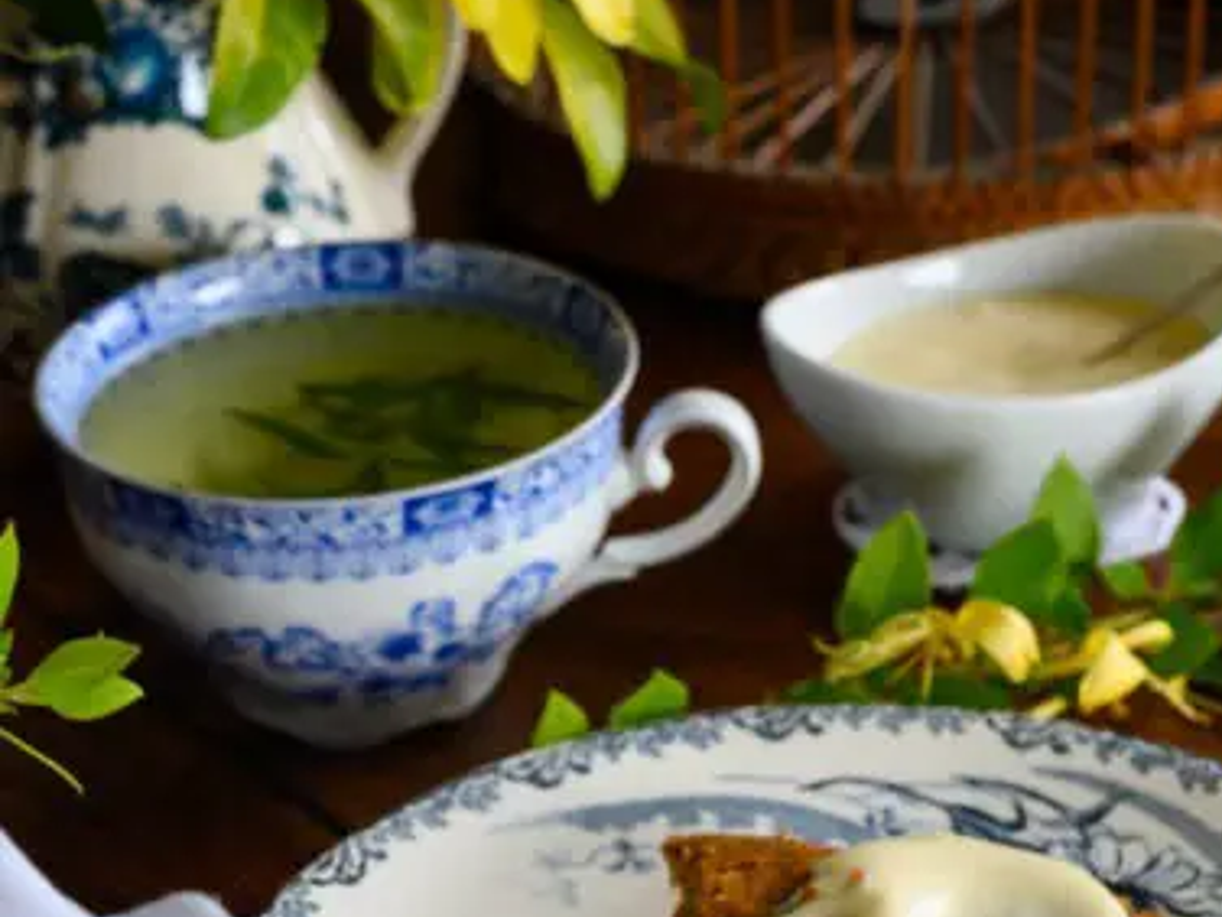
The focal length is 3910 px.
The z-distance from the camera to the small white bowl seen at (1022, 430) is 74.1 centimetres.
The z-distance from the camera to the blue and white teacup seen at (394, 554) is 68.9 centimetres.
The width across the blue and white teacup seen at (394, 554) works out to 8.9 centimetres.
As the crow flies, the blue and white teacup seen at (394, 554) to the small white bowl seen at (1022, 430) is 12.9 centimetres.
